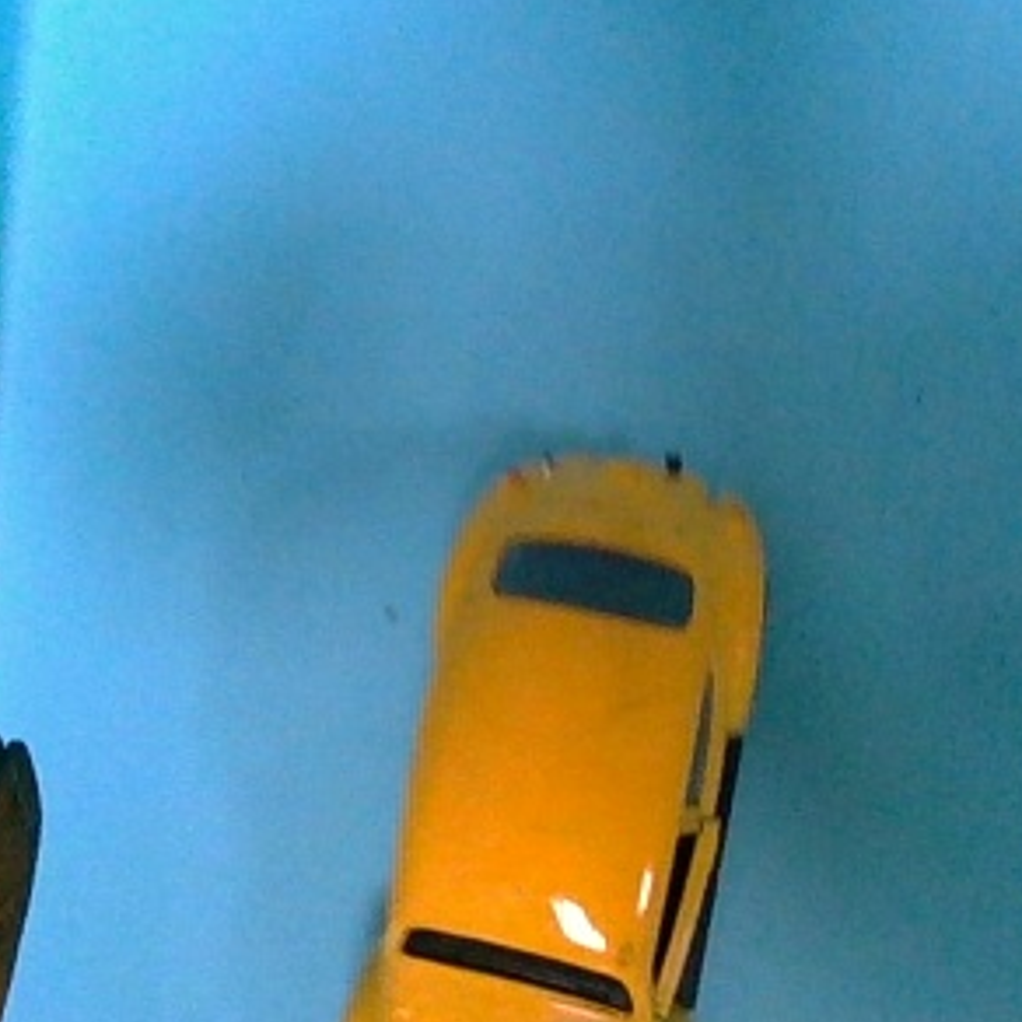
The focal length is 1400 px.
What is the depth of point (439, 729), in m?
0.18
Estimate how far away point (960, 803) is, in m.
0.20
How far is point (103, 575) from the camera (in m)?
0.23
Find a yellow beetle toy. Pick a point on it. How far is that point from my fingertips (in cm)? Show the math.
Where the fingertips would meet: pixel (573, 749), depth: about 10.2 cm
Yellow beetle toy: pixel (561, 838), depth: about 17.2 cm
Ahead = object depth - fingertip depth = 17.2 - 10.2 = 7.0 cm
Right of the fingertips: about 0.5 cm
Down from the fingertips: about 2.6 cm
Total distance = sqrt(ahead^2 + right^2 + down^2) = sqrt(7.0^2 + 0.5^2 + 2.6^2) = 7.5 cm
